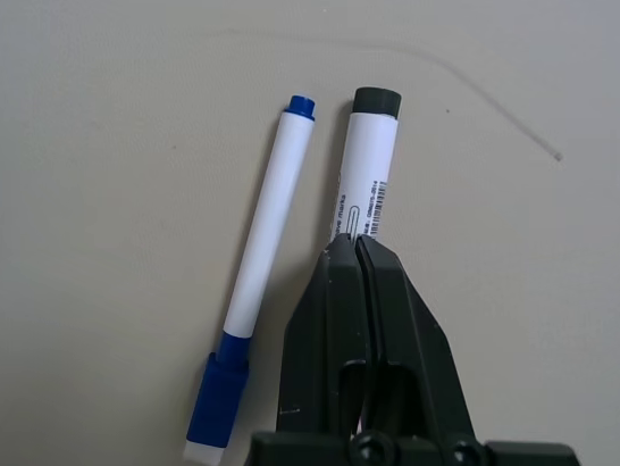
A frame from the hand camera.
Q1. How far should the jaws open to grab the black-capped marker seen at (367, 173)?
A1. Approximately 0.014 metres.

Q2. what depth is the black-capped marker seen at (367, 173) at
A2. Approximately 0.128 metres.

